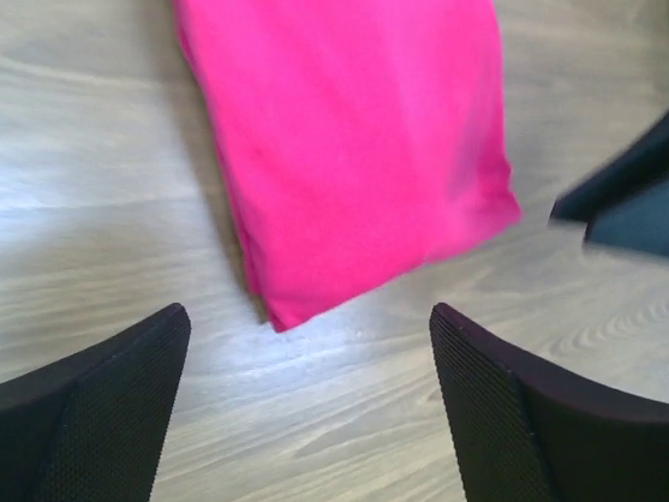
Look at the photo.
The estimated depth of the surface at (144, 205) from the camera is 22 cm.
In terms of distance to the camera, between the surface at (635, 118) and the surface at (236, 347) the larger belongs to the surface at (635, 118).
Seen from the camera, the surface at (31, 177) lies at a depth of 20 cm.
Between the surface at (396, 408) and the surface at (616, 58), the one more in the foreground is the surface at (396, 408).
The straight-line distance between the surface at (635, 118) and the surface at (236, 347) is 41 cm.
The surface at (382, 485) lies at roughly 29 cm from the camera.
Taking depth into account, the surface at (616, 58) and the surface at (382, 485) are 40 cm apart.
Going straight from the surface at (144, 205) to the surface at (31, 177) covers 5 cm.
